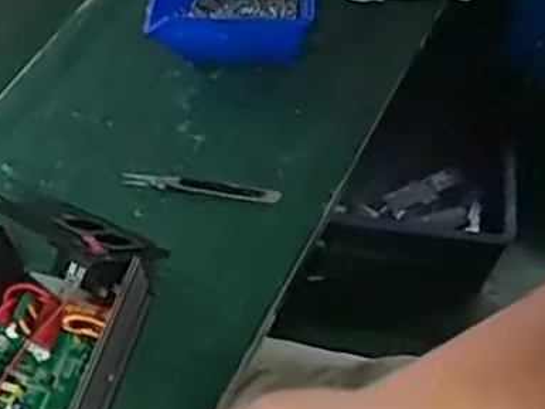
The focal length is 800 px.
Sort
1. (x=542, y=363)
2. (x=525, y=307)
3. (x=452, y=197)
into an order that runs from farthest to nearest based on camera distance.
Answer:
(x=452, y=197) → (x=525, y=307) → (x=542, y=363)

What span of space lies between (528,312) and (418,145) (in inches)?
35.58

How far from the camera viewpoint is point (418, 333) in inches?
60.85

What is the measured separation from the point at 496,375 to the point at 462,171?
1052 millimetres

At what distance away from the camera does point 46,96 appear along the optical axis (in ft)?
2.095

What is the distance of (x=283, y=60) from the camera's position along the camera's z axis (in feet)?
2.117

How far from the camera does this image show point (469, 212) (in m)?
1.486

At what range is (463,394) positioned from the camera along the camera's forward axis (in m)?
0.396

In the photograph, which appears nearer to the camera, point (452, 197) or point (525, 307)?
point (525, 307)

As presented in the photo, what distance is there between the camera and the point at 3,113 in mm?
612

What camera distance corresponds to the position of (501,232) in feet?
4.939

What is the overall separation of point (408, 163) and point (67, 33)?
77.8cm

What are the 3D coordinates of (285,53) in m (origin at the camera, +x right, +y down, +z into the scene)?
(0.010, -0.121, 0.636)

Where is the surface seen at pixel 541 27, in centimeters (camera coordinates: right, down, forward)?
(38.3, -25.3, 115.5)

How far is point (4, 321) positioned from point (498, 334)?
305 millimetres

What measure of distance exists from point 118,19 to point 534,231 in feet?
3.405

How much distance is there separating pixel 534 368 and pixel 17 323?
30.9 centimetres

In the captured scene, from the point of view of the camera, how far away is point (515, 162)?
4.580ft

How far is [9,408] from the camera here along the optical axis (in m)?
0.485

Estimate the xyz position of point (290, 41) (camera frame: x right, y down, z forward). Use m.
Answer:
(0.014, -0.125, 0.615)

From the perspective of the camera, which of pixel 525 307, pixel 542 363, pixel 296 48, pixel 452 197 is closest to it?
pixel 542 363
